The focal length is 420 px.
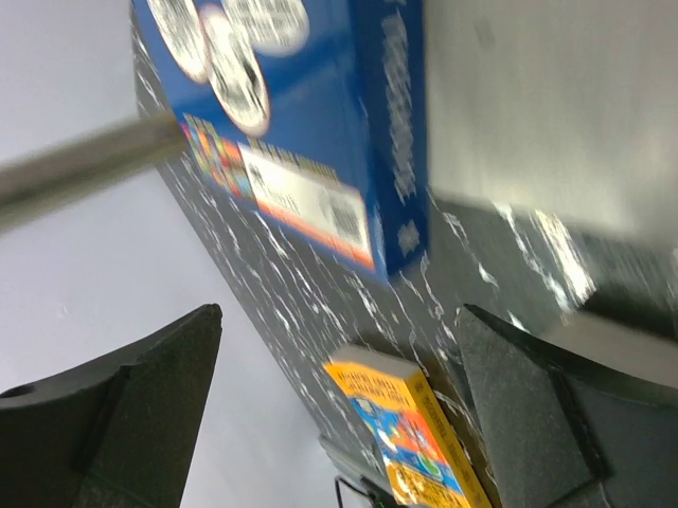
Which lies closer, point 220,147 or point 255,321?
point 220,147

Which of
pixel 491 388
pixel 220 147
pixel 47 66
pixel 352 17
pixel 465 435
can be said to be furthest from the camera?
pixel 47 66

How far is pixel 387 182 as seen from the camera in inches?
4.64

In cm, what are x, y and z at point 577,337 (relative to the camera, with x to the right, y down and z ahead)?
(11.3, 3.8, 19.7)

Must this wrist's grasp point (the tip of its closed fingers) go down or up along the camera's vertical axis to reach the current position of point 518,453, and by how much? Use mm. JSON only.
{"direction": "down", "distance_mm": 27}

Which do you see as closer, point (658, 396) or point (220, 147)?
point (658, 396)

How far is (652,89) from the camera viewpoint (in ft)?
0.237

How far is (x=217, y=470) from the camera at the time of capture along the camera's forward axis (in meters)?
0.858

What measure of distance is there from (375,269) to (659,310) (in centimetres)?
11.6

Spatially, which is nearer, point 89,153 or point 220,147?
point 220,147

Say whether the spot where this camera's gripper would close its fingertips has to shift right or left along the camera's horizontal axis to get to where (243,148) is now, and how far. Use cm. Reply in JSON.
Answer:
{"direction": "left", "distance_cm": 3.6}

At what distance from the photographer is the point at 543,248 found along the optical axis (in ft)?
0.616

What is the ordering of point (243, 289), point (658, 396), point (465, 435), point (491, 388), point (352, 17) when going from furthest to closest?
point (243, 289), point (465, 435), point (491, 388), point (352, 17), point (658, 396)

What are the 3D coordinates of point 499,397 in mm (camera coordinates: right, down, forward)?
(42, 37, 110)

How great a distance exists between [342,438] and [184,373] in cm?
69.5

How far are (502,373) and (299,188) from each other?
0.084 meters

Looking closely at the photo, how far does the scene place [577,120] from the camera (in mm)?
84

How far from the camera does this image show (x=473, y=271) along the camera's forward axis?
234 mm

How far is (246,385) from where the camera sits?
903 millimetres

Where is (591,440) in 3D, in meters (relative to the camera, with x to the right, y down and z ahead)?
(0.042, 0.031, 0.070)

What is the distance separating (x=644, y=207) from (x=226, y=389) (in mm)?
907

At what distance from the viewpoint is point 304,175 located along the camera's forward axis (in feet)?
0.438

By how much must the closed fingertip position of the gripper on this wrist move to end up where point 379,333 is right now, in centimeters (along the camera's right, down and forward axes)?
(3.5, 4.9, 22.9)

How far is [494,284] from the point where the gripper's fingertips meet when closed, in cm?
11.3

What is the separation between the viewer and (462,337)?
0.144m

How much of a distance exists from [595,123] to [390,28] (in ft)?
0.167

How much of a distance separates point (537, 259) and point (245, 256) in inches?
18.86
